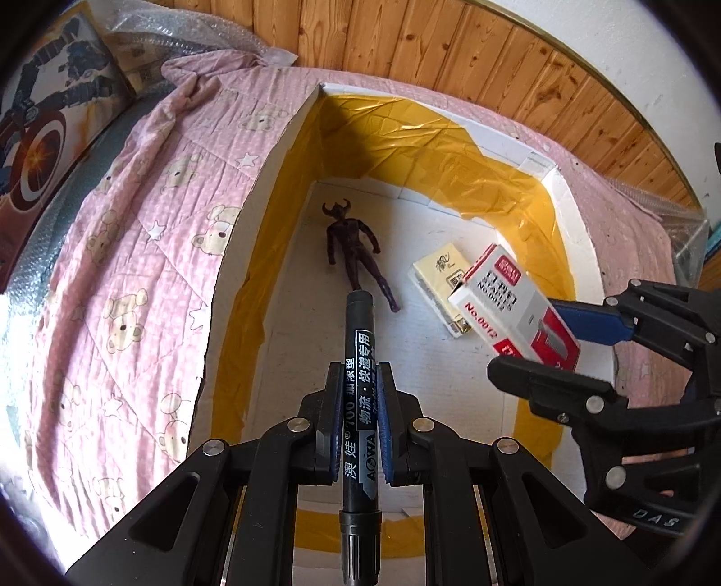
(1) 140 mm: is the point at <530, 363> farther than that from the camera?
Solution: no
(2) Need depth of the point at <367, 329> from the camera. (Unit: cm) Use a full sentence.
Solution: The point at <367, 329> is at a depth of 12.5 cm.
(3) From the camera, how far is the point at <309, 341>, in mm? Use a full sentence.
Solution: The camera sees the point at <309, 341> at a depth of 216 mm.
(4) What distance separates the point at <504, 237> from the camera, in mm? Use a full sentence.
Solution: Relative to the camera, the point at <504, 237> sits at a depth of 277 mm.
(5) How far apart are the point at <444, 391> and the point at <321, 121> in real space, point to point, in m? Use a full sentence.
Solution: The actual distance between the point at <444, 391> and the point at <321, 121> is close to 0.252 m.
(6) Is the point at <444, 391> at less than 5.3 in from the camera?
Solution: no
